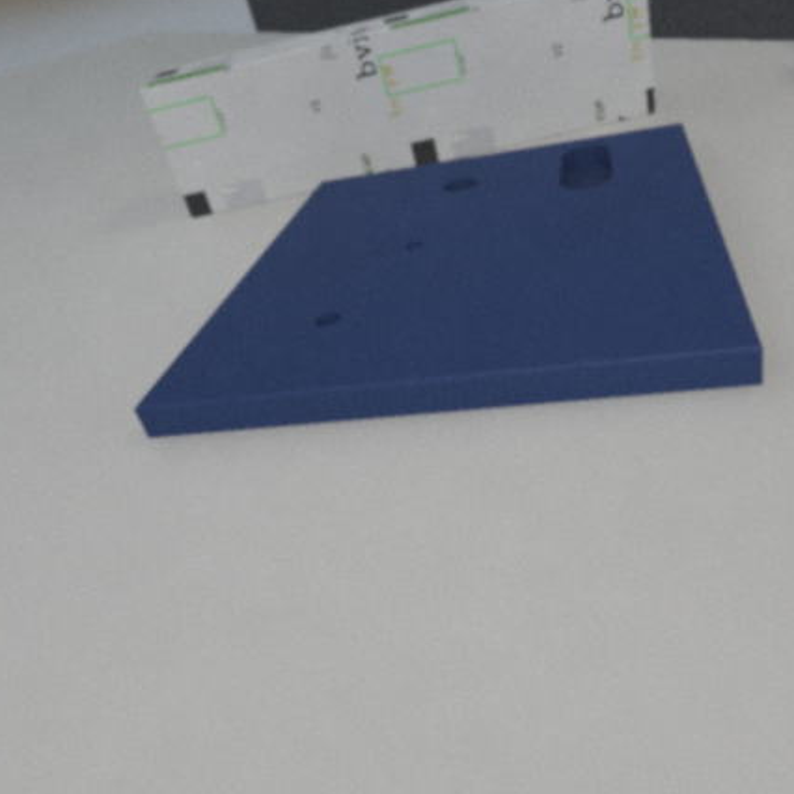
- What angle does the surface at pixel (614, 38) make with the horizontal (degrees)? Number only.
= 90
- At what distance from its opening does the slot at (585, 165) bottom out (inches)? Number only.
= 0.4
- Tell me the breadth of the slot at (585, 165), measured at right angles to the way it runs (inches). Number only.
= 0.8
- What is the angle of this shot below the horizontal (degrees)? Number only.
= 32
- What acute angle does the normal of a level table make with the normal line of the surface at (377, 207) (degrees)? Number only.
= 0
